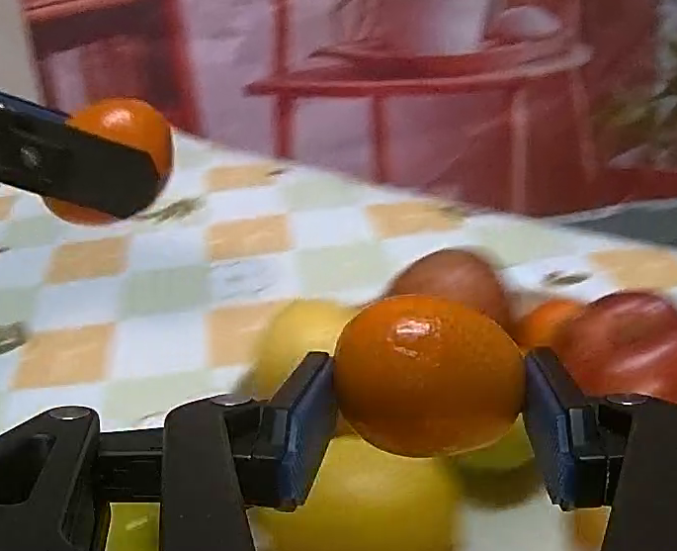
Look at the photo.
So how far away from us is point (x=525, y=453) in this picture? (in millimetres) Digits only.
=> 254
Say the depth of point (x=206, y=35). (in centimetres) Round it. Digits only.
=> 87
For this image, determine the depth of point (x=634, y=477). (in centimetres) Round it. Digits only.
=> 8
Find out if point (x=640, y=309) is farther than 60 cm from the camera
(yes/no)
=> no
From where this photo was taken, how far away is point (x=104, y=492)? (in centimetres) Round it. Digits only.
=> 9
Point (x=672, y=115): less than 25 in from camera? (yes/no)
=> no
